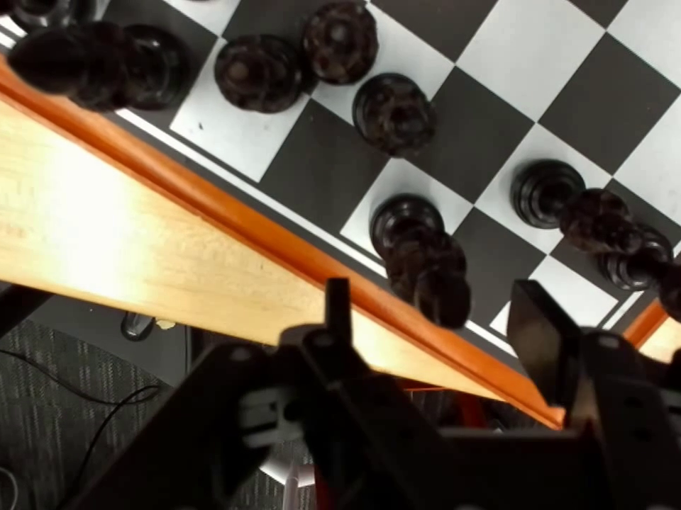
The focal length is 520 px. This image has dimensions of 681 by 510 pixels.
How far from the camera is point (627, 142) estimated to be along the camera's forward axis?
0.208 meters

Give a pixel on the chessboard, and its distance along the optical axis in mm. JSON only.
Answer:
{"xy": [528, 55], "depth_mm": 197}

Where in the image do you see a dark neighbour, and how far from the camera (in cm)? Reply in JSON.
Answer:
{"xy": [595, 219], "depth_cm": 16.2}

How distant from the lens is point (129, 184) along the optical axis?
0.228 metres

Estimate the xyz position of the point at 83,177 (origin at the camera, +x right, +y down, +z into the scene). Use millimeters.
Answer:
(-112, -34, 227)

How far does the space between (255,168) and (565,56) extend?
127 millimetres

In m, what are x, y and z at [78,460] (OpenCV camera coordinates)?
(-0.730, 0.572, 1.450)

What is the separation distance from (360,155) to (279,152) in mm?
33

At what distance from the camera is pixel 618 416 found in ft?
0.300

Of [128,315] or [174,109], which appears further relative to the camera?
[128,315]

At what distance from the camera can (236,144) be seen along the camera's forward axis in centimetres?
20.7

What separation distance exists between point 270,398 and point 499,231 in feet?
0.464

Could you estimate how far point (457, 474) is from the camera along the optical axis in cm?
7.4

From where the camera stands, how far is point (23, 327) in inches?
51.57

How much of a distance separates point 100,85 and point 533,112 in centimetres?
15.4

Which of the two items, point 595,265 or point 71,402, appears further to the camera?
point 71,402

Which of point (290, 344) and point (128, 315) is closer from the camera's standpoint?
point (290, 344)

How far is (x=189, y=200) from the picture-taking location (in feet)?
0.728

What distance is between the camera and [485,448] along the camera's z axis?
3.61 inches
